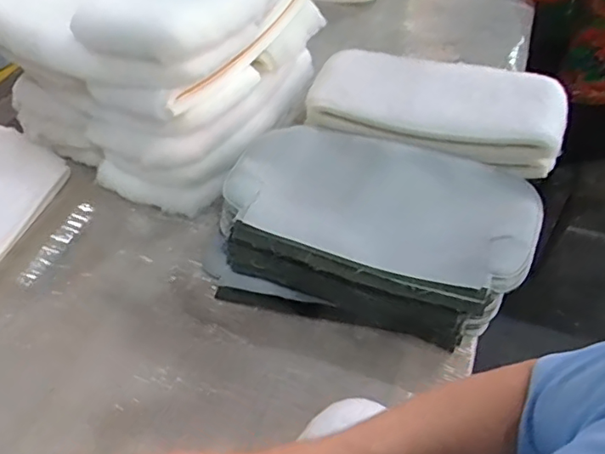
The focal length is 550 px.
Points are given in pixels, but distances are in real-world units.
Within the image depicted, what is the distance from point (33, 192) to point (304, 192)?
1.710 feet

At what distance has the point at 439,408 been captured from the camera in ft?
1.39

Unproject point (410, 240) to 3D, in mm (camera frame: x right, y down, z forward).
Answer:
(154, 19, 784)

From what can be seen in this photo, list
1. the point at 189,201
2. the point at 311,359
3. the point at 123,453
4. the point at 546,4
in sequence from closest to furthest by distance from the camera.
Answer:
1. the point at 123,453
2. the point at 311,359
3. the point at 189,201
4. the point at 546,4

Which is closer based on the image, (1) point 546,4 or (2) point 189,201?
(2) point 189,201

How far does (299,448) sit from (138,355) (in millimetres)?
537

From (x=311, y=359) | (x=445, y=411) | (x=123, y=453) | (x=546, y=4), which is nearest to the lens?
(x=445, y=411)

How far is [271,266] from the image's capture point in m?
0.86

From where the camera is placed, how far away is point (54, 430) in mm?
772

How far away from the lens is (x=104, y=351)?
2.808ft

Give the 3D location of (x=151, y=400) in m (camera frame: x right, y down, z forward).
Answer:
(-0.216, 0.249, 0.790)

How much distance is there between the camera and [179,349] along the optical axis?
84.2 cm

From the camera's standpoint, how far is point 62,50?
0.86m

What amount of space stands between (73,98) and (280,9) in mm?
398

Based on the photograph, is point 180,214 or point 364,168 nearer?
point 364,168

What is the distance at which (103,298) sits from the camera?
3.022ft

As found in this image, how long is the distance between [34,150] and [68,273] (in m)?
0.26

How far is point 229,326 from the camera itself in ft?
2.83

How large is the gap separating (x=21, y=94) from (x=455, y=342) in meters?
0.89

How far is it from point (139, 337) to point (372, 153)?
1.529 ft

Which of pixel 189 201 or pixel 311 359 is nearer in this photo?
pixel 311 359

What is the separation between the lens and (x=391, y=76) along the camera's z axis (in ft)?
3.31

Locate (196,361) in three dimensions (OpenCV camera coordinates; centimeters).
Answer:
(-15.8, 20.1, 82.3)
